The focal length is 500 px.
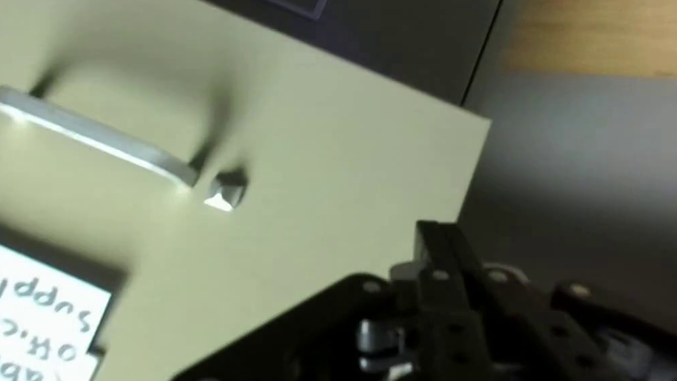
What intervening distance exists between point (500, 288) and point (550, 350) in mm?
31

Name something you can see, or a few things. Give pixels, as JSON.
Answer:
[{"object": "handle", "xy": [94, 135]}]

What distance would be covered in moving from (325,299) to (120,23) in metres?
0.29

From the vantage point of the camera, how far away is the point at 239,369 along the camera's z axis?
8.9 cm

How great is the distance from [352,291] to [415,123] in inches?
9.33

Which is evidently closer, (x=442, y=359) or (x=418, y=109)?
(x=442, y=359)

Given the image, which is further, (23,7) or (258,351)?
(23,7)

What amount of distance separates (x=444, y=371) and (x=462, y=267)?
53 mm

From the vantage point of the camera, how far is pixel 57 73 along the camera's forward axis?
326mm

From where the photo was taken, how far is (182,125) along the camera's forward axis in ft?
1.08

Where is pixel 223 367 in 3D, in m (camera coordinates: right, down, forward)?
(-0.021, 0.033, 0.090)

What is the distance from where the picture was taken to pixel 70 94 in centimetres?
32.5

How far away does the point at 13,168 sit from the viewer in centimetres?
31.6

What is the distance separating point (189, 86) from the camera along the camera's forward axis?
33.2cm

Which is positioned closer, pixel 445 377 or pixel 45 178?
pixel 445 377

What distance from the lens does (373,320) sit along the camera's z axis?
115 millimetres

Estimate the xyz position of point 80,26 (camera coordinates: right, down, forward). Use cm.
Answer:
(-16.9, -10.8, 33.1)

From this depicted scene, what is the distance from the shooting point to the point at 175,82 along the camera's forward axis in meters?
0.33
